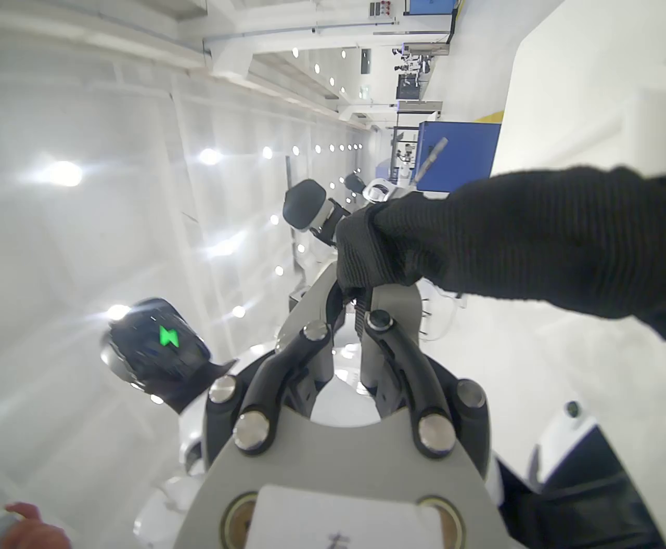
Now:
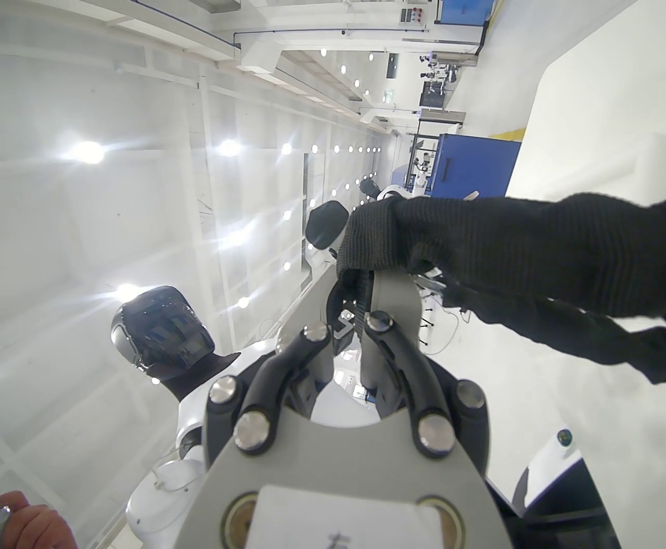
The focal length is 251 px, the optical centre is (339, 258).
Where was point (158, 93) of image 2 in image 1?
[132, 107]
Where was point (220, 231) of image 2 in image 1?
[207, 242]
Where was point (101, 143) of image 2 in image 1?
[77, 164]
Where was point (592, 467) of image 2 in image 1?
[610, 431]
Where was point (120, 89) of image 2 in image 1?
[92, 106]
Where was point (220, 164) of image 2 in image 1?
[201, 174]
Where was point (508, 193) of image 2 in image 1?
[493, 172]
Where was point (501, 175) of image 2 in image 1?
[485, 157]
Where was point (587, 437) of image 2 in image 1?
[603, 400]
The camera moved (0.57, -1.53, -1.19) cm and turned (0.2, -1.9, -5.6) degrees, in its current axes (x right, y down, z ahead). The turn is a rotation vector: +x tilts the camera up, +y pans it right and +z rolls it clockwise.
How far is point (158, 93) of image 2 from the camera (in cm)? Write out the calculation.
Match in image 1: (132, 107)
Lens distortion: too large to triangulate
Depth ≈ 387.3 cm
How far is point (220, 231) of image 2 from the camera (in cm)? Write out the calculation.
Match in image 1: (207, 242)
Lens distortion: small
With the camera's turn undone = (207, 242) rotated by (-0.2, 1.9, 5.6) degrees = (220, 231)
Parallax in x = 220 − 220 = 0 px, too small to triangulate
Depth ≈ 549.7 cm
